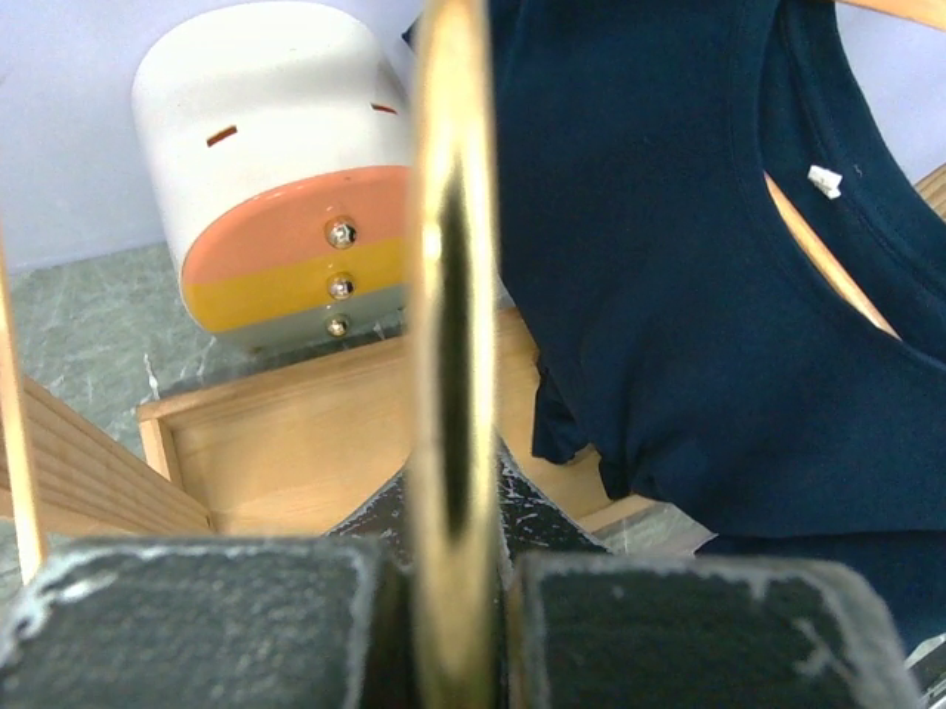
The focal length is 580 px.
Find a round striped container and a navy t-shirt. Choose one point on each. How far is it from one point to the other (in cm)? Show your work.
Round striped container: at (280, 192), depth ≈ 36.5 cm
Navy t-shirt: at (680, 266), depth ≈ 35.1 cm
Difference in the image plane ≈ 25.3 cm
Depth difference = 36.5 - 35.1 = 1.4 cm
Straight-line distance = sqrt(difference in the image plane^2 + depth difference^2) = sqrt(25.3^2 + 1.4^2) = 25.3 cm
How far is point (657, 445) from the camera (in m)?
0.48
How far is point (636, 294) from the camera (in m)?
0.39
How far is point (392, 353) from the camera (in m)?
0.57
